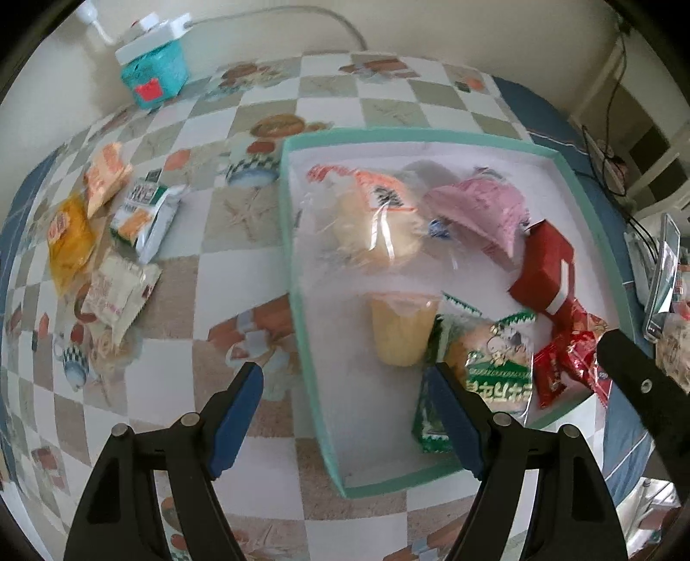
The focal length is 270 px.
<question>Determine the distance from the surface at x=177, y=357 to the surface at x=252, y=430.
[A] 3.8 cm
[B] 6.8 cm
[C] 2.2 cm
[D] 12.2 cm</question>
<answer>[B] 6.8 cm</answer>
<question>The surface at x=447, y=266 is how far from the camera?
[A] 10.8 cm
[B] 6.9 cm
[C] 16.9 cm</question>
<answer>[C] 16.9 cm</answer>
<question>From the camera, how far is the surface at x=177, y=357?
[A] 14.7 cm
[B] 60.3 cm
[C] 29.8 cm</question>
<answer>[A] 14.7 cm</answer>
<question>Is the surface at x=117, y=269 or the surface at x=467, y=172 the nearer one?
[A] the surface at x=467, y=172
[B] the surface at x=117, y=269</question>
<answer>[B] the surface at x=117, y=269</answer>
